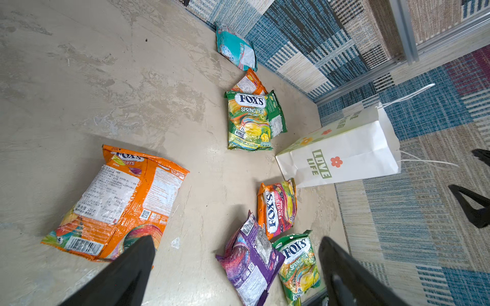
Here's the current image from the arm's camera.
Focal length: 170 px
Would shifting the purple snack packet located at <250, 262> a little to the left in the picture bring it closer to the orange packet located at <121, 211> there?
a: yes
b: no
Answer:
a
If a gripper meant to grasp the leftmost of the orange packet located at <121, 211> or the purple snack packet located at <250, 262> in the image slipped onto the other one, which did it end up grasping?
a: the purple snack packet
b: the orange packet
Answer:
a
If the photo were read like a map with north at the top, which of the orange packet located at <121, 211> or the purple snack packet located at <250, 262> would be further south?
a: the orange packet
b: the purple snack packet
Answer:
b
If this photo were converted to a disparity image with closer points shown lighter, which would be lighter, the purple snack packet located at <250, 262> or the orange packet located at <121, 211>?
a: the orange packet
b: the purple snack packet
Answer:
a
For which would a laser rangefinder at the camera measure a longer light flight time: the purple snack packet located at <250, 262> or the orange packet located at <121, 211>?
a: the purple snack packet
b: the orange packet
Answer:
a
